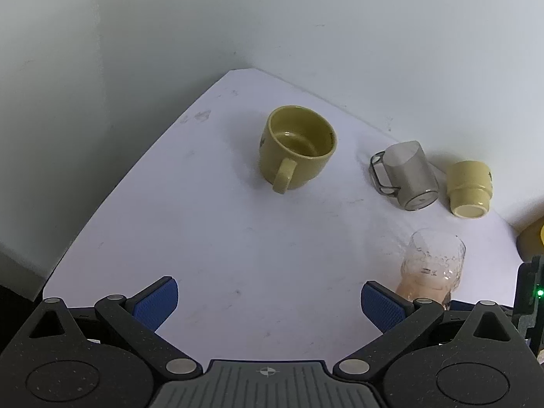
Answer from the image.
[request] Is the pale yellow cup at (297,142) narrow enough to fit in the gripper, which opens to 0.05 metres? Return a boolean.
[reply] False
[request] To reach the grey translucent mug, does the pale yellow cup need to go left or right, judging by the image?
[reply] Right
